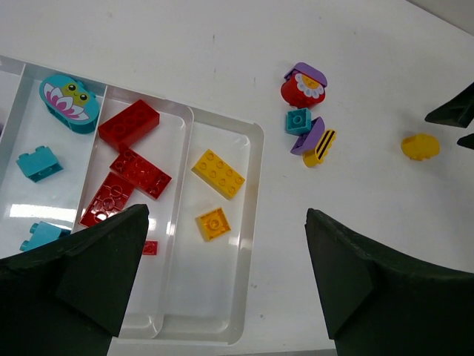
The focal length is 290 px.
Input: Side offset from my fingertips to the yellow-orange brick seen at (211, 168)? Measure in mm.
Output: 28 mm left
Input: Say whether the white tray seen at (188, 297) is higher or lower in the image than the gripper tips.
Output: Lower
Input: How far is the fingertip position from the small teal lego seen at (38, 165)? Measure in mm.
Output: 236 mm
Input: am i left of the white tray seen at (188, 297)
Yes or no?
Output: No
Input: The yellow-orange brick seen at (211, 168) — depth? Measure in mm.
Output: 370 mm
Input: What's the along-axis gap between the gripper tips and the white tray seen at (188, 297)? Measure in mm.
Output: 31 mm
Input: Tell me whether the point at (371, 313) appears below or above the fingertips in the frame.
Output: Below
